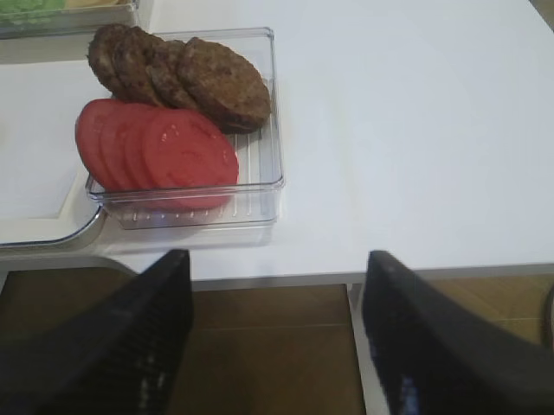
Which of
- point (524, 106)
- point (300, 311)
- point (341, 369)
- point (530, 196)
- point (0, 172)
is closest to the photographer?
point (530, 196)

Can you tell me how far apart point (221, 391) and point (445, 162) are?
33.35 inches

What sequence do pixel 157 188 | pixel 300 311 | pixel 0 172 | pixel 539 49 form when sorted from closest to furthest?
pixel 157 188 → pixel 0 172 → pixel 539 49 → pixel 300 311

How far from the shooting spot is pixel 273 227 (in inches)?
12.49

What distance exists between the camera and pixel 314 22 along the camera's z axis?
48.5 cm

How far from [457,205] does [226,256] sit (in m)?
0.180

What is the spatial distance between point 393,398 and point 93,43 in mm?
333

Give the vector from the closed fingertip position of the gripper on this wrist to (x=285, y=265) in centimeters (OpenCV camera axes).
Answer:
(0.5, 2.5, 17.5)

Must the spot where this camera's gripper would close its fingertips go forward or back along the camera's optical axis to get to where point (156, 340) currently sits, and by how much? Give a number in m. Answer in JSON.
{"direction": "back", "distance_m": 0.023}

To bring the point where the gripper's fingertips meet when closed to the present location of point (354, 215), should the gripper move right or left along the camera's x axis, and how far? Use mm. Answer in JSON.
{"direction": "right", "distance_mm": 58}

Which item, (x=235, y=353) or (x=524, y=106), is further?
(x=235, y=353)

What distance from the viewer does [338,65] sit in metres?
0.435

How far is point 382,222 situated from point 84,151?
0.706 ft

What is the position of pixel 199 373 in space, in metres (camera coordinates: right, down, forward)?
(-0.191, 0.428, 1.017)

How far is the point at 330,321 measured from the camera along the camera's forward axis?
1075mm

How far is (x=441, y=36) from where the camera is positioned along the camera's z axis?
46.1cm

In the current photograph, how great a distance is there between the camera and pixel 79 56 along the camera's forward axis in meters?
0.449

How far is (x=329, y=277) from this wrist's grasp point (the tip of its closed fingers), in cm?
18.1

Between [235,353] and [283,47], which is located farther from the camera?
[235,353]

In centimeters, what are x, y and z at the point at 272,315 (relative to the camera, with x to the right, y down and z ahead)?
(-1.9, 31.2, 109.4)

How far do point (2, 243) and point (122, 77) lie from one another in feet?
0.476

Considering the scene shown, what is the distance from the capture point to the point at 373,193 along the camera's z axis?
334 millimetres

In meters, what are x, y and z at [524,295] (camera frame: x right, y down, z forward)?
(0.618, 0.255, 1.076)

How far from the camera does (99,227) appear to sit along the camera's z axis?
0.310 meters

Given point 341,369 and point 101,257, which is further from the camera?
point 341,369

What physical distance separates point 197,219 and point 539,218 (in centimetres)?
25.4

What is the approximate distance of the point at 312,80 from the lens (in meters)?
0.422
